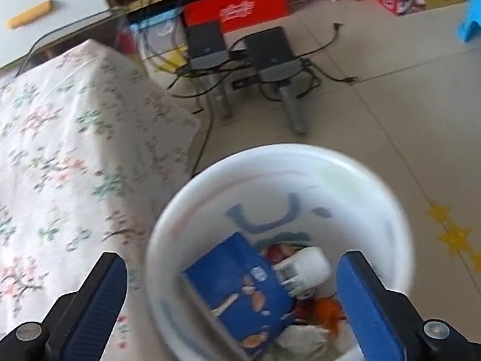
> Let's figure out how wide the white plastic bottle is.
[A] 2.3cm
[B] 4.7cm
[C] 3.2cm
[B] 4.7cm
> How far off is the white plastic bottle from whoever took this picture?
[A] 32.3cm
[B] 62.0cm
[A] 32.3cm
